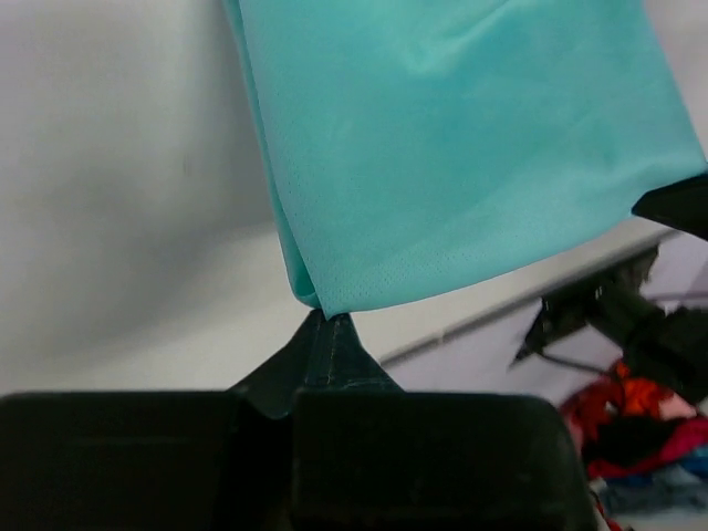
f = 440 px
farther from lens, pixel (617, 510) or the teal cloth @ (465, 145) ... Pixel (617, 510).
range delta pixel (617, 367) minus pixel (195, 288) ... 49.7 cm.
foreground pick, pixel (134, 29) vs pixel (660, 340) ... Pixel (134, 29).
pixel (596, 127) camera depth ... 19.3 cm.
viewer distance to pixel (293, 40) ... 15.1 cm.
